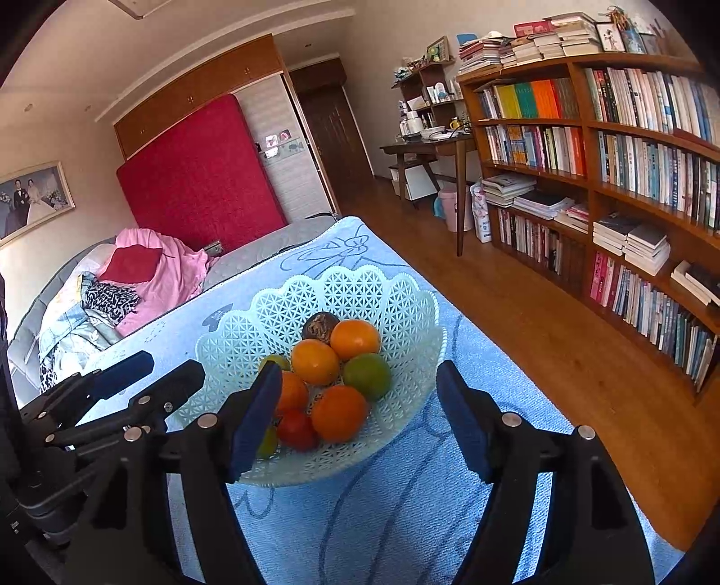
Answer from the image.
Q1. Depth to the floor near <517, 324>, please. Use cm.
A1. around 107.9 centimeters

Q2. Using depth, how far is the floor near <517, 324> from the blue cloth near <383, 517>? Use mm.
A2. around 1187 millimeters

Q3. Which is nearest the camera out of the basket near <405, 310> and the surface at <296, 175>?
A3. the basket near <405, 310>

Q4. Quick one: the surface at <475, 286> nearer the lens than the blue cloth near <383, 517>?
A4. no

